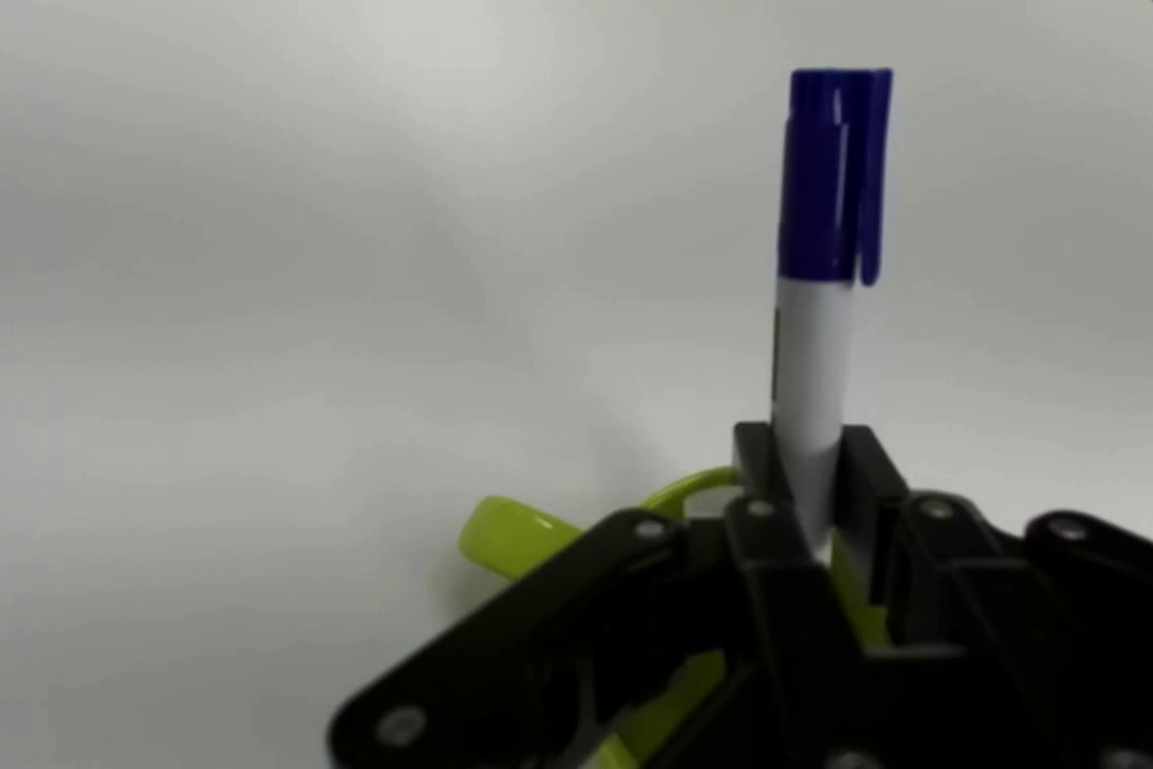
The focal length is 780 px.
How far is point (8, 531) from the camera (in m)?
0.25
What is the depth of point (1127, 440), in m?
0.31
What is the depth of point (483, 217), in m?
0.30
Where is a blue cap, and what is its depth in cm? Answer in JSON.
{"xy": [840, 97], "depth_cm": 13.5}
